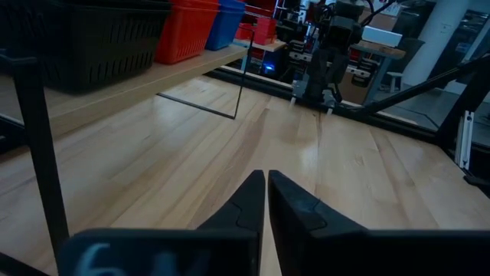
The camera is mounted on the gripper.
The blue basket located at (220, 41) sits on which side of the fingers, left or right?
Left
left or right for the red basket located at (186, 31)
Left
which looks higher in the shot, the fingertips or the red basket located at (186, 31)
The red basket located at (186, 31)
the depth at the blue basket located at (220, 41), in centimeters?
38.0 cm
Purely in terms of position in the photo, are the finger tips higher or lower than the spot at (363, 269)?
Higher
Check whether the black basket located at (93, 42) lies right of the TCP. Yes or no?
No
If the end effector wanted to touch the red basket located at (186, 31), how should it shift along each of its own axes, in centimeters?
Left: 7.4 cm, up: 7.5 cm, forward: 18.5 cm
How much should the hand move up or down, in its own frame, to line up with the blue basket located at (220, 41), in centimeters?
Up: 6.8 cm
